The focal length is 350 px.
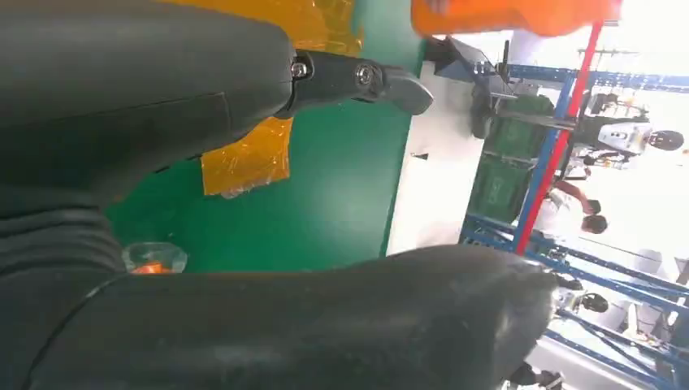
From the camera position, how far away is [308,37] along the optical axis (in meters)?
0.463

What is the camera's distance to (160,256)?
366 mm

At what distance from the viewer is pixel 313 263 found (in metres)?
0.616

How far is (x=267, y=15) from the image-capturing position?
403mm

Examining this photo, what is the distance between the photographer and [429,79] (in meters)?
0.789

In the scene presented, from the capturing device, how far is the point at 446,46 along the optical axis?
768 mm

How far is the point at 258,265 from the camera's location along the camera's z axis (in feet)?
1.648
